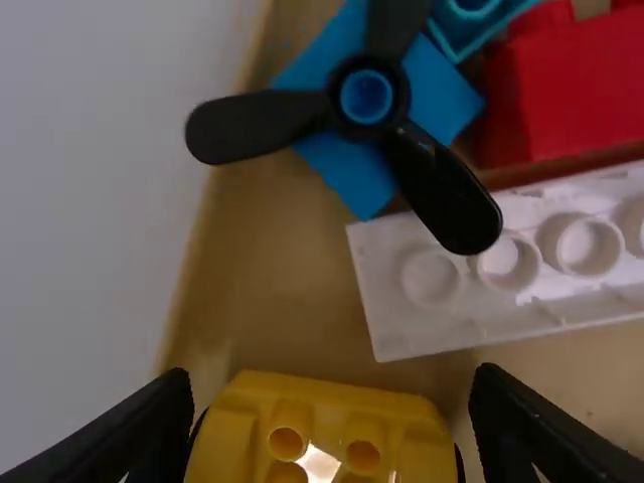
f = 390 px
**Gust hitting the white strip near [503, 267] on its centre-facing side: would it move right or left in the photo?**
right

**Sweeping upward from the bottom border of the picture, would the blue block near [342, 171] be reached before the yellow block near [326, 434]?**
no

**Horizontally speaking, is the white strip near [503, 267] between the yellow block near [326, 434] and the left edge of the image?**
no

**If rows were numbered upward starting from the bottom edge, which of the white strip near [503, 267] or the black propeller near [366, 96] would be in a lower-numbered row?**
the white strip

